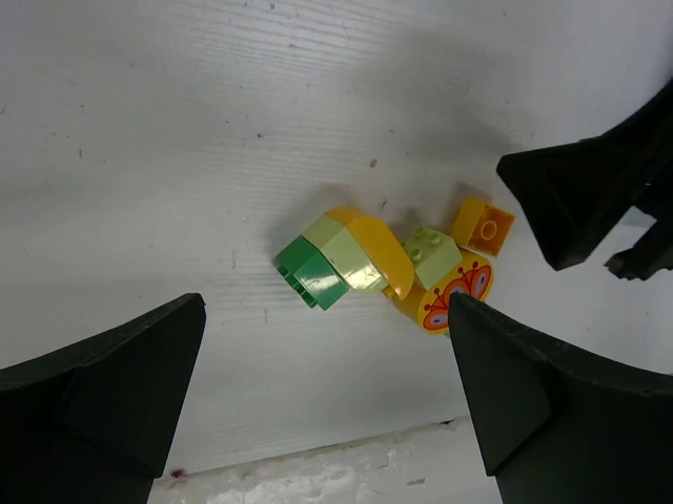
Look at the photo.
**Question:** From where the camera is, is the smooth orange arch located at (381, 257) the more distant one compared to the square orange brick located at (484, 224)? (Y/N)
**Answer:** N

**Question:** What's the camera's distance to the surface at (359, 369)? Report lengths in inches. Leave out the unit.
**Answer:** 11.5

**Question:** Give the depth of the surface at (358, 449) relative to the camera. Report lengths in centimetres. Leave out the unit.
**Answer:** 31.6

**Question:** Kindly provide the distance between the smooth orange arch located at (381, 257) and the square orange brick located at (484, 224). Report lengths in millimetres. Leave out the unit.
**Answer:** 85

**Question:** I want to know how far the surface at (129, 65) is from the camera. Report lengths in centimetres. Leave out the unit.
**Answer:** 18.7

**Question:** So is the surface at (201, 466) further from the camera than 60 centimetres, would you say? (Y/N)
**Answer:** N

